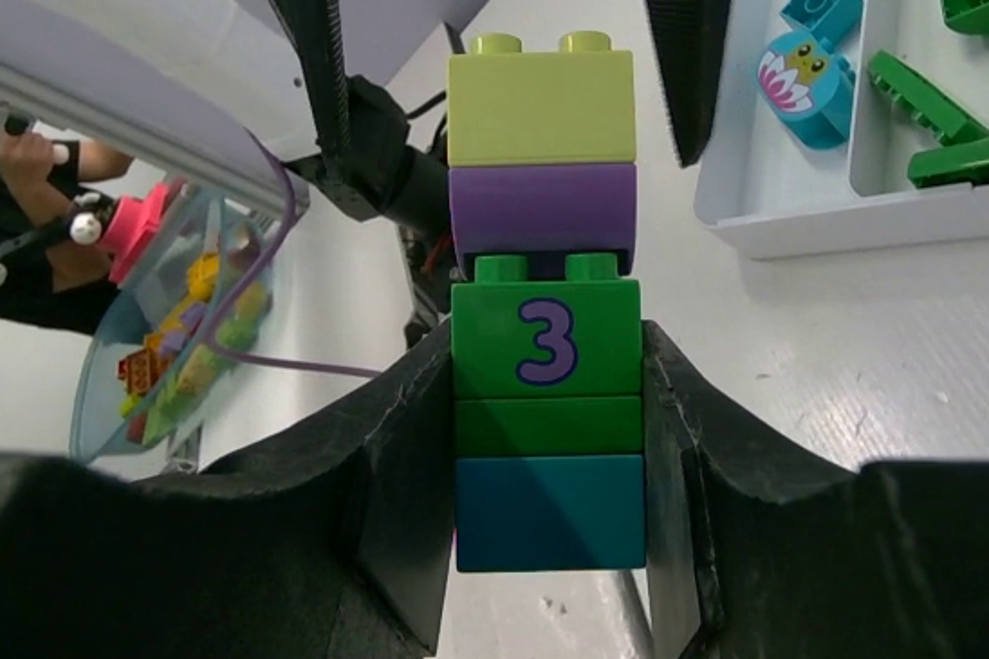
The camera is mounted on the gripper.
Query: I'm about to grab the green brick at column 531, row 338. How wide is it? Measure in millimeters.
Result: 19 millimeters
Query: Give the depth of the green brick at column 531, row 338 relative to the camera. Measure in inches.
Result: 4.7 inches
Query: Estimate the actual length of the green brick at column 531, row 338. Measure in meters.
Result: 0.031 meters
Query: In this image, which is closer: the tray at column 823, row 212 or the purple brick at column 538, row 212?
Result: the purple brick
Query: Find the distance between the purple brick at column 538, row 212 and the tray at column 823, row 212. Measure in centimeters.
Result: 22.0 centimeters
